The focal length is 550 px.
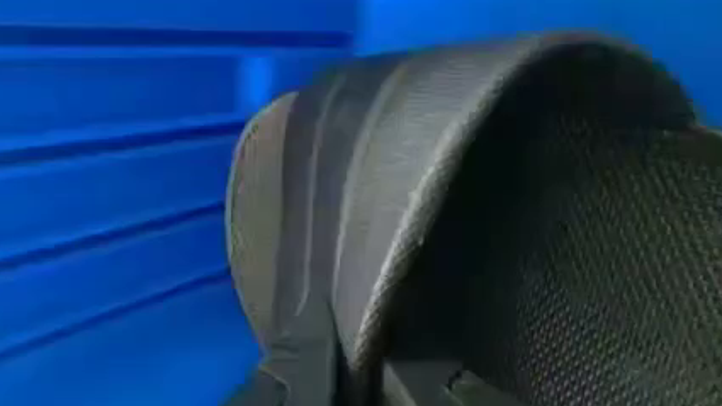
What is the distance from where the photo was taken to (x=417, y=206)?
0.255 ft

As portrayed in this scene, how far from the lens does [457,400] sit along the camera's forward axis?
0.217 feet

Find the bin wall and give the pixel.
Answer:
[11, 143]

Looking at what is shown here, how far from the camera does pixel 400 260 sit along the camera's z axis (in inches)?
3.06

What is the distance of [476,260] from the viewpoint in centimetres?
13.7

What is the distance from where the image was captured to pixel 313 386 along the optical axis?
0.222 feet

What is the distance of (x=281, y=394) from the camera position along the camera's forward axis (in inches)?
2.54

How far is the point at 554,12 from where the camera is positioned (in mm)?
194

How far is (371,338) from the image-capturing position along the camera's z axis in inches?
3.10
